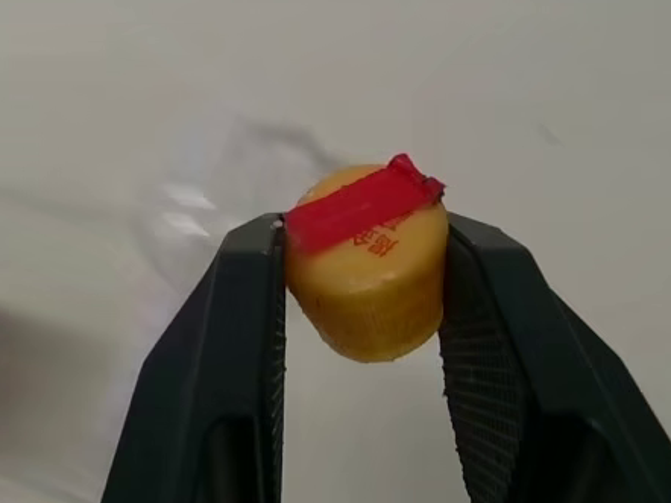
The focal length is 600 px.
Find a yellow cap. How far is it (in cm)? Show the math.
Pixel: (369, 291)
Edge pixels: (300, 306), (443, 275)
Size in the image = sqrt((443 - 300)^2 + (306 - 275)^2) = 146 px
Actual size ≈ 2.1 cm
Depth = focal length * actual size / size in the image = 600 * 2.1 / 146 = 8.6 cm
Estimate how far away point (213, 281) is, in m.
0.073
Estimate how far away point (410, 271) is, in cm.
8.1
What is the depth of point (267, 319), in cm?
6.7
